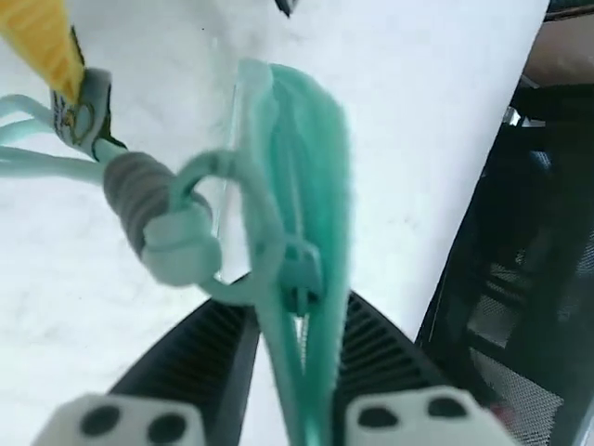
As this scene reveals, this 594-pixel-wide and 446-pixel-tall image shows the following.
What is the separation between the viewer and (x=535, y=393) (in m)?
0.48

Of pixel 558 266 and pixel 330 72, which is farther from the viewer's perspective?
pixel 558 266

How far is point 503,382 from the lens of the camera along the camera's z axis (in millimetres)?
528

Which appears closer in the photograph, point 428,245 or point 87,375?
point 87,375

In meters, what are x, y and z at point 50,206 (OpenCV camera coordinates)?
(-0.137, -0.009, 0.224)

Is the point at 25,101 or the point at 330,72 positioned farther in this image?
the point at 330,72

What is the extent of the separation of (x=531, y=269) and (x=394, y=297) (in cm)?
20.4

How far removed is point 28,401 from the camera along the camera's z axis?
0.24m

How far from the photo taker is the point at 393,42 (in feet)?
1.15

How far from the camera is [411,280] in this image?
47.9 cm

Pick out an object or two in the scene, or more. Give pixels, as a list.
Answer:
- pouch (311,158)

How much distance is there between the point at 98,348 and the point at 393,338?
0.23 metres

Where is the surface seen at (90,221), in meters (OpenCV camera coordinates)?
(-0.123, -0.001, 0.239)

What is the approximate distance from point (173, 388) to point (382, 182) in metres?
0.33

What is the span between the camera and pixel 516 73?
493mm

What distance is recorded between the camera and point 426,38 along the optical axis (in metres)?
0.38

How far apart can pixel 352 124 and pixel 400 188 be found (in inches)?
3.88

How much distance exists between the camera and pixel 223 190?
28.4 centimetres
